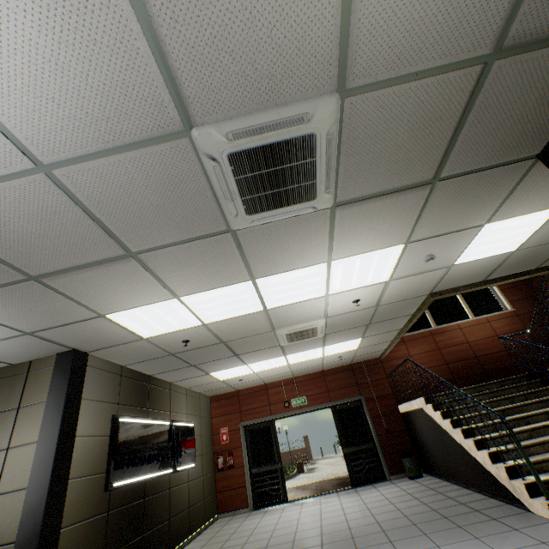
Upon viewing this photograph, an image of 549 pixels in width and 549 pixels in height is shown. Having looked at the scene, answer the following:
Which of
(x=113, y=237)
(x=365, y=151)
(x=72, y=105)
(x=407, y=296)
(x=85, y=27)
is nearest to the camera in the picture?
(x=85, y=27)

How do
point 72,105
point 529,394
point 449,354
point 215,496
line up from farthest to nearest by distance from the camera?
point 449,354
point 215,496
point 529,394
point 72,105

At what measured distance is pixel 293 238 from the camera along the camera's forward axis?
294 cm

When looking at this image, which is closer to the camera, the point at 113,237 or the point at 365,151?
the point at 365,151

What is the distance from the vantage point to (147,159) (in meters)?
1.89

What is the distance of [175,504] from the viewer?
19.5 feet

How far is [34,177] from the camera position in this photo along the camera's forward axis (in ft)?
6.05

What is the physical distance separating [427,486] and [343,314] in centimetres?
476

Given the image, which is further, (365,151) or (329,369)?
(329,369)

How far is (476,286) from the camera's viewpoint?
5109 millimetres

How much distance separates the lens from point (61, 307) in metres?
3.21

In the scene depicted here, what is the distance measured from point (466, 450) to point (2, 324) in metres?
7.88

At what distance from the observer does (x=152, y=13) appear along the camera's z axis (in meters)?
1.29

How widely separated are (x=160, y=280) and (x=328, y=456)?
30.4 meters

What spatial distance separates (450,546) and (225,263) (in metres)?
4.47

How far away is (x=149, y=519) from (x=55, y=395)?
308 centimetres

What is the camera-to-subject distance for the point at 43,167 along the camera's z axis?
5.96ft

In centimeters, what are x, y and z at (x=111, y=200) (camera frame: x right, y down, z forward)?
(-125, -57, 211)

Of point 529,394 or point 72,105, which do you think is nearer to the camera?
point 72,105

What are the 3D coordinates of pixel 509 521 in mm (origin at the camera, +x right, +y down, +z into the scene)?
(3182, 3344, 3709)

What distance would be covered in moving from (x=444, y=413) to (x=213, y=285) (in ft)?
19.1

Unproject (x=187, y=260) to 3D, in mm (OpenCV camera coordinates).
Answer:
(-924, -150, 2914)

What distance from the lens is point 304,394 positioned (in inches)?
362
